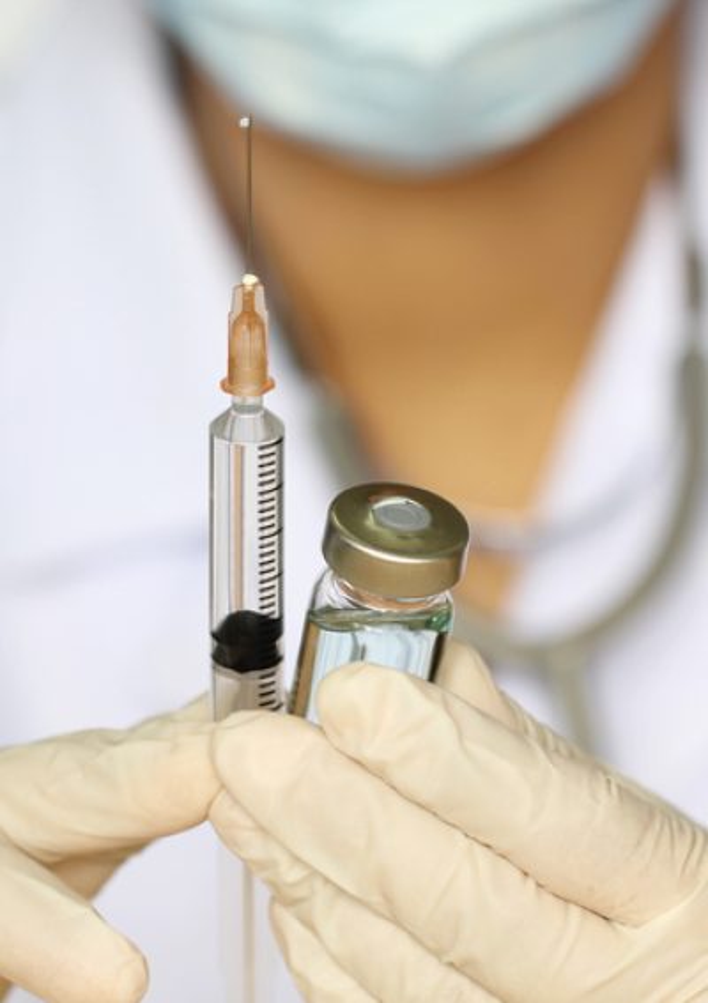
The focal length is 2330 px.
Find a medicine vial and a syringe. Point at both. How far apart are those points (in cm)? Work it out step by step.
Medicine vial: pixel (381, 586), depth ~ 31.7 cm
Syringe: pixel (248, 512), depth ~ 34.8 cm
Gap in the image plane ~ 2.2 cm
Depth gap = 34.8 - 31.7 = 3.1 cm
Straight-line distance = sqrt(gap in the image plane**2 + depth gap**2) = sqrt(2.2**2 + 3.1**2) = 3.8 cm
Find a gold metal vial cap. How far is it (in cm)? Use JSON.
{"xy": [395, 540], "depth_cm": 31.7}
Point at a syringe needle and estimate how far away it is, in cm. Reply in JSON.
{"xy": [248, 190], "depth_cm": 33.5}
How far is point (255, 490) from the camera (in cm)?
34.5
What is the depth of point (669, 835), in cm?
35.8
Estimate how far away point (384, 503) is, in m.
0.33
